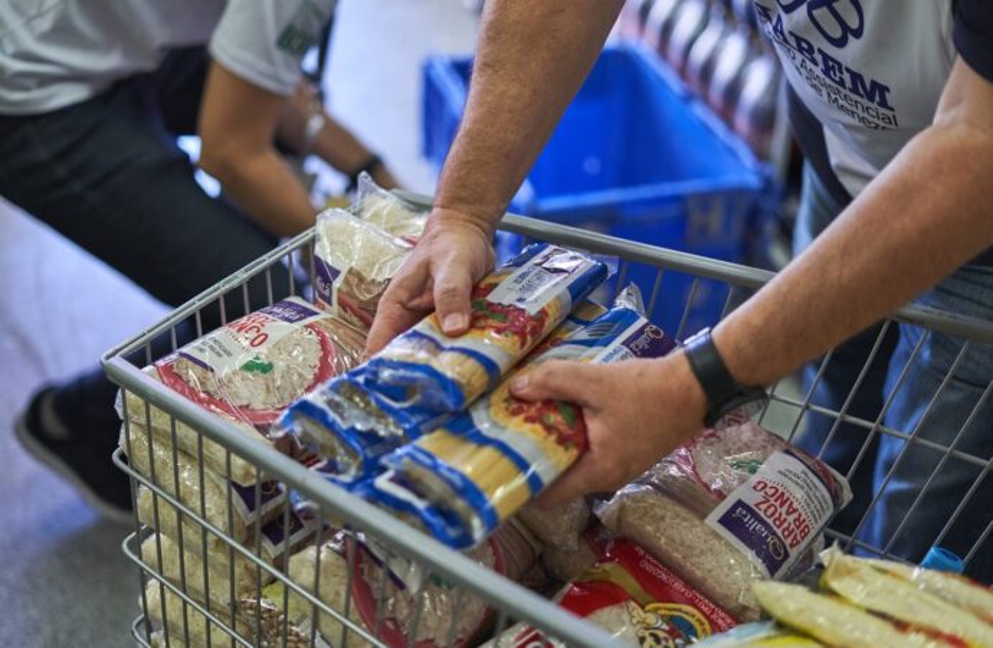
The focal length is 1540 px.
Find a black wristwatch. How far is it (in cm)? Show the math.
Location: (717, 379)
Endpoints: (691, 337), (736, 408)
Span in pixels = sqrt((736 - 691)^2 + (408 - 337)^2) = 84 px
Real span: about 6.0 cm
Distance from the camera = focal length * real span / span in pixels = 1540 * 6.0 / 84 = 110.0 cm
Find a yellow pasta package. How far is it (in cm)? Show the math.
Location: (507, 439)
Endpoints: (415, 514), (651, 324)
Span in pixels = sqrt((651 - 415)^2 + (514 - 324)^2) = 303 px
Real span: about 21.4 cm
Distance from the camera = focal length * real span / span in pixels = 1540 * 21.4 / 303 = 108.8 cm
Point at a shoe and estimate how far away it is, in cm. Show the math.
Location: (76, 457)
Endpoints: (28, 408), (133, 514)
Span in pixels = sqrt((133 - 28)^2 + (514 - 408)^2) = 149 px
Real span: about 20.0 cm
Distance from the camera = focal length * real span / span in pixels = 1540 * 20.0 / 149 = 206.7 cm
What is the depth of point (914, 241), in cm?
108.4
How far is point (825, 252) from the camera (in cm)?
109.5
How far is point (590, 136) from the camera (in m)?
2.68
